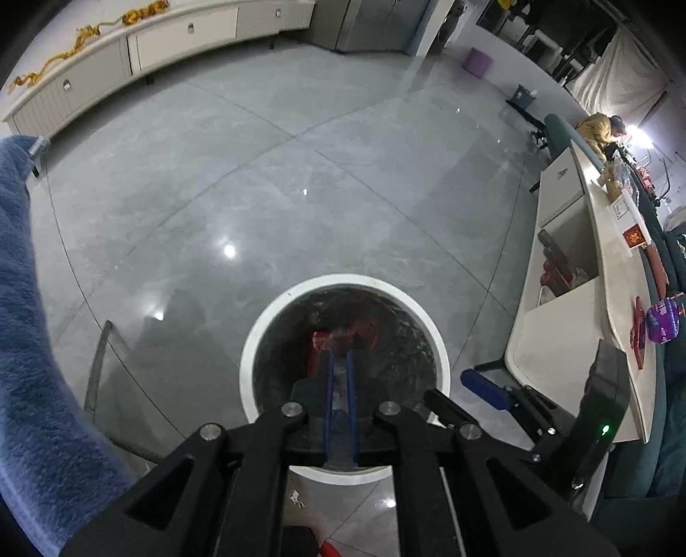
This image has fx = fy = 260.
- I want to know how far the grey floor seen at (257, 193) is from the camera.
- That's 65.2 cm.
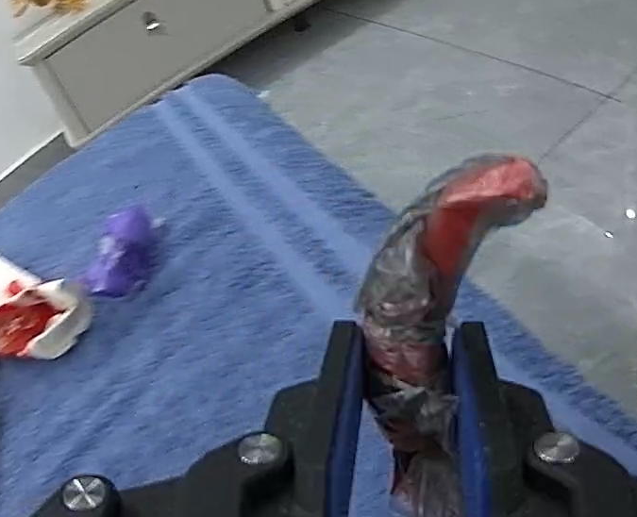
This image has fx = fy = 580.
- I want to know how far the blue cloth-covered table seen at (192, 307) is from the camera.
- That's 31.8 cm.
